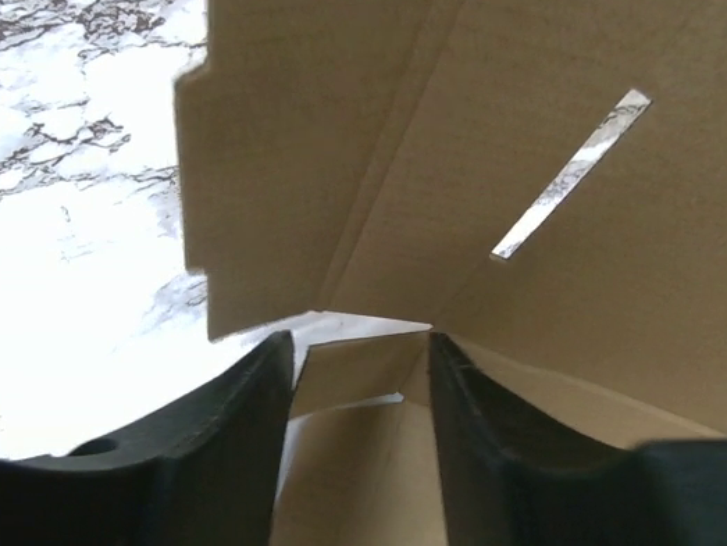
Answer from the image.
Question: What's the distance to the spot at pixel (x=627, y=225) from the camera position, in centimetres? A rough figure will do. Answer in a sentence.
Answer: The z-distance from the camera to the spot at pixel (x=627, y=225) is 10 centimetres.

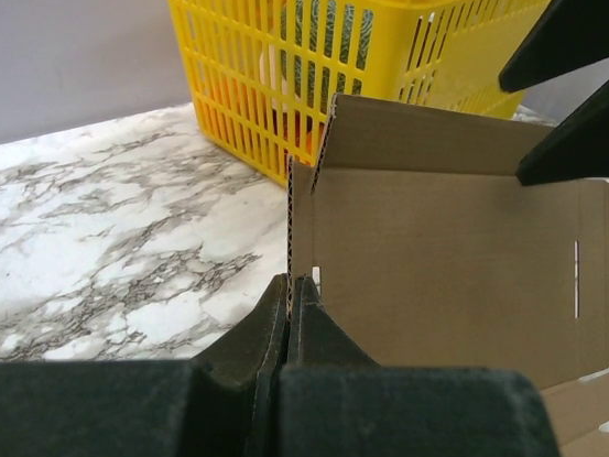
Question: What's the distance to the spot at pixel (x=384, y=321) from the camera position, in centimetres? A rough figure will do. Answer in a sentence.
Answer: The z-distance from the camera to the spot at pixel (x=384, y=321) is 19 centimetres.

